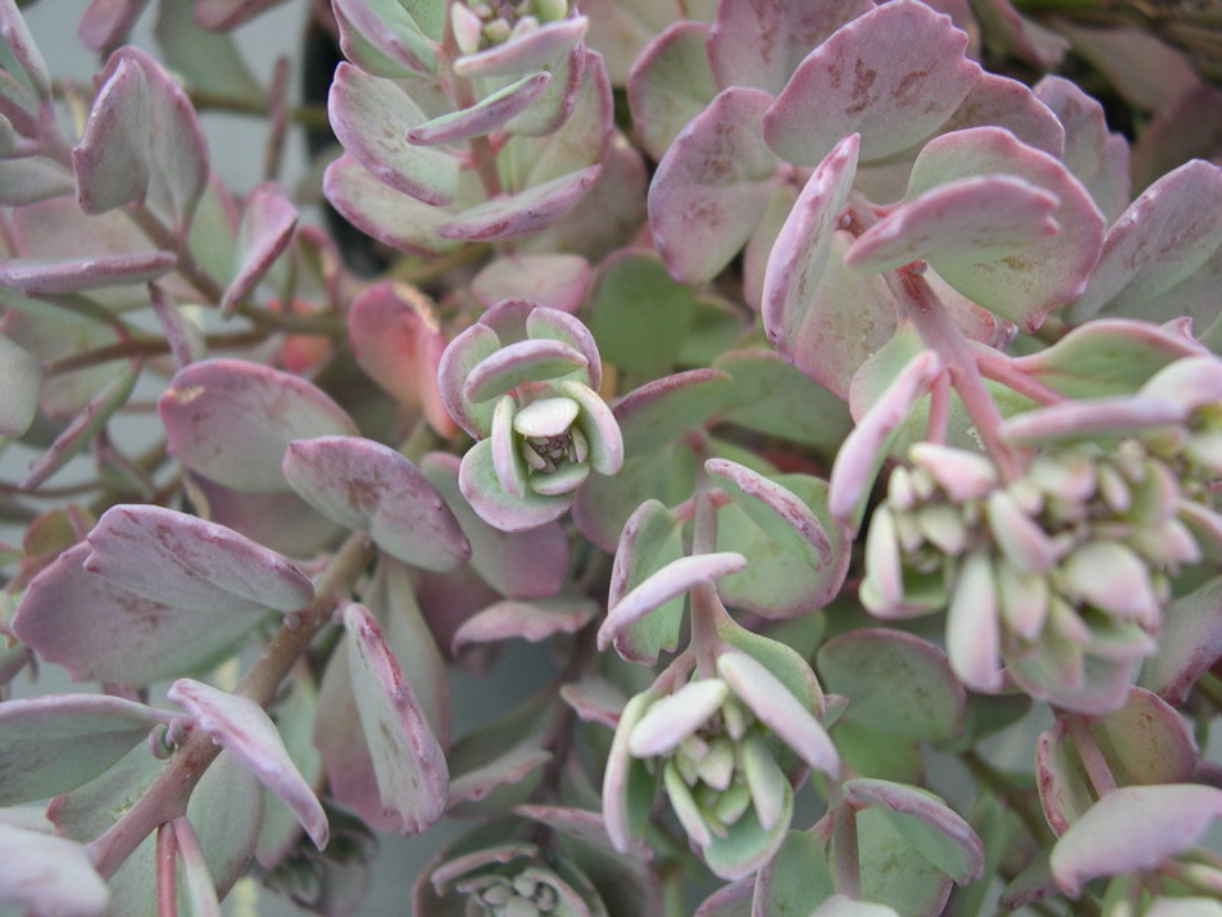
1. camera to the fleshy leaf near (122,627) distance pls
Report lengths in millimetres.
Looks like 215 mm.
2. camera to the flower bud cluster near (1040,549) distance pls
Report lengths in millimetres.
Looks like 153 mm.
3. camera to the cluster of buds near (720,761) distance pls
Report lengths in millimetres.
Looks like 178 mm.
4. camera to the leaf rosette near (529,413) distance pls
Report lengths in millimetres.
Looks like 186 mm.
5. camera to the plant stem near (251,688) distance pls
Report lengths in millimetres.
Looks like 205 mm.
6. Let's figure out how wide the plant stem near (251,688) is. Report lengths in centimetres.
0.3 cm wide.
